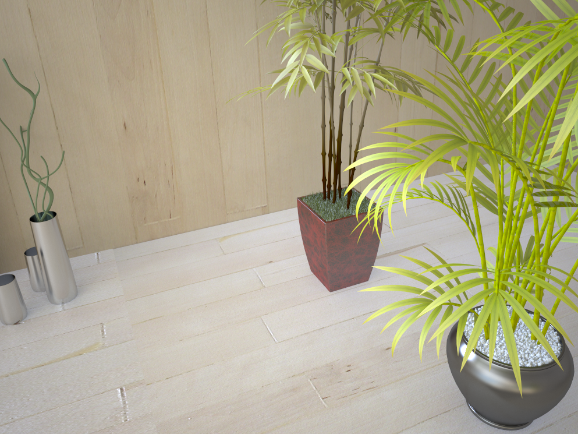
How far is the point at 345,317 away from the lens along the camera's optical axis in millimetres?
1533

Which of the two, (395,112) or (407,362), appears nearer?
(407,362)

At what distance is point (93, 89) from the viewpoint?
1688 millimetres

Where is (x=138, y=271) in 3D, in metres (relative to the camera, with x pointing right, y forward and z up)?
(-0.52, 1.80, -0.19)

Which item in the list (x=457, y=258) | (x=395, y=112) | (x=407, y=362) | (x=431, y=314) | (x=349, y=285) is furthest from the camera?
(x=395, y=112)

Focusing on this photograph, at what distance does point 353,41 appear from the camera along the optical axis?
1440 millimetres

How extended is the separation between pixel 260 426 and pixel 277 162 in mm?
1123

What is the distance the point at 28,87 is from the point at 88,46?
8.9 inches

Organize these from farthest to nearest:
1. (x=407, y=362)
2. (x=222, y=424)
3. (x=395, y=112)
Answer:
(x=395, y=112) → (x=407, y=362) → (x=222, y=424)

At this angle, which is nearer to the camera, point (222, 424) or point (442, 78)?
point (222, 424)

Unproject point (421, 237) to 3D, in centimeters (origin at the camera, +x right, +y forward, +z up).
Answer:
(49, 193, -8)

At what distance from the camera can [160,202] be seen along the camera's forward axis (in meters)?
1.95

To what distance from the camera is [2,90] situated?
158 centimetres

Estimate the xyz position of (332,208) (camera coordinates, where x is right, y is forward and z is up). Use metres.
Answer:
(0.13, 1.57, 0.03)

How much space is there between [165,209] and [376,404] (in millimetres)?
1097

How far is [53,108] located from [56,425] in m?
0.97

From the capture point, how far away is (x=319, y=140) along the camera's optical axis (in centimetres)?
212

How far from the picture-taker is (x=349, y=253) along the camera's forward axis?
1583 millimetres

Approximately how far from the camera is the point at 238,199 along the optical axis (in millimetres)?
2079

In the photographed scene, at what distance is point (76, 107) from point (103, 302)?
2.12ft

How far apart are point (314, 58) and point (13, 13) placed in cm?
95

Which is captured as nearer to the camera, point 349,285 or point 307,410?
point 307,410

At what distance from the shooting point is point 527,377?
1.04 meters
